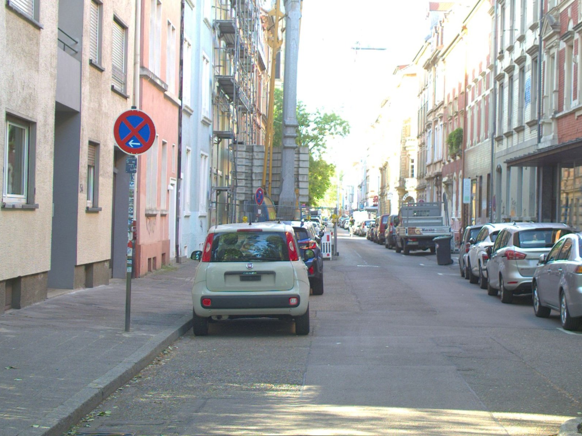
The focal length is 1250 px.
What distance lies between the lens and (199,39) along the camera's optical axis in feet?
130

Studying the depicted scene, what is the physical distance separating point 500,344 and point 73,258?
9.46 meters

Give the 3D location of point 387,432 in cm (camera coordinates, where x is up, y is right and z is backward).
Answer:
(-160, 72, -933)

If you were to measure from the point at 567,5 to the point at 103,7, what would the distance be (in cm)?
2248

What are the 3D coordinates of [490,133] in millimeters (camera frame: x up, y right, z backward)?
(4183, 9852, -61742)

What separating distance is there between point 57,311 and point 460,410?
886 centimetres

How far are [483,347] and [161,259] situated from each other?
16.6 metres

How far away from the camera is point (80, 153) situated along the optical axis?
2270 centimetres

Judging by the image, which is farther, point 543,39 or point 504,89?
point 504,89

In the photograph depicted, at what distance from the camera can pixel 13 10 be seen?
16788 millimetres

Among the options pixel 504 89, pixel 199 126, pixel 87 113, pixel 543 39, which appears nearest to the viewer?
pixel 87 113

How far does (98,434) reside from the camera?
9.25 metres

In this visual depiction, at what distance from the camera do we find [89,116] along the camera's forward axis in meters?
22.7

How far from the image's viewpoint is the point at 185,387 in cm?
1181

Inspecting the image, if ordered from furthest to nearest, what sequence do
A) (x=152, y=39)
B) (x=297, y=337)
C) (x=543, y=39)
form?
(x=543, y=39) → (x=152, y=39) → (x=297, y=337)

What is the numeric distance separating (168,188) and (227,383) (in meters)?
20.6

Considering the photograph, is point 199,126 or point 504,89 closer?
point 199,126

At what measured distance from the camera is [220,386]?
1180 cm

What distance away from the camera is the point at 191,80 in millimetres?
37495

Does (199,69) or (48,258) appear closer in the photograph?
(48,258)

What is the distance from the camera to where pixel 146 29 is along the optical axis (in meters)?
28.8

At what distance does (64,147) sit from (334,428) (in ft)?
38.8

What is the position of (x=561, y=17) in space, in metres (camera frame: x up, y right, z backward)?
(6.61, 8.96, -41.39)
